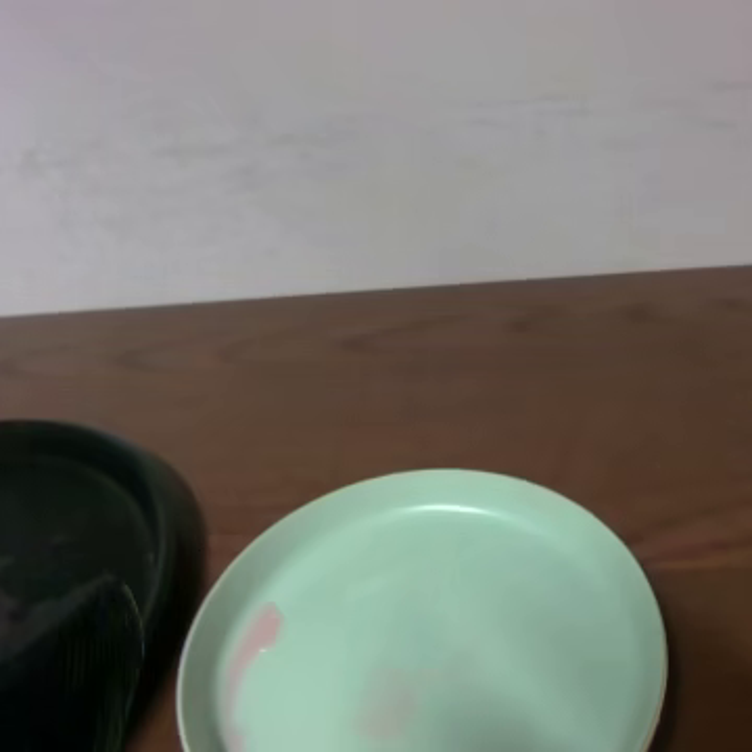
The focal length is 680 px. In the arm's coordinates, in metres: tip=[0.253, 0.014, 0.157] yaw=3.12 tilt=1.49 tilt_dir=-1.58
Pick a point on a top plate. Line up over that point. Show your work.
Top plate: pixel (441, 608)
Going straight down, the gripper lands: below the image
Error right in the image ~ -0.022 m
Error up in the image ~ 0.146 m
Image right, in the arm's axes = (cos(yaw), sin(yaw)) = (cos(3.12), sin(3.12)) = (-1.000, 0.022)
Image up, in the arm's axes = (-sin(yaw), cos(yaw)) = (-0.022, -1.000)
Move = error right * image right + error up * image up = -0.022 * (-1.000, 0.022) + 0.146 * (-0.022, -1.000) = (0.019, -0.146) m
Target = tip + move = (0.253, 0.014) + (0.019, -0.146) = (0.272, -0.132) m
Length of the move = sqrt(0.019**2 + (-0.146)**2) = 0.147 m
Lined up before the move (within 0.02 m)? 0.147 >= 0.02, so no
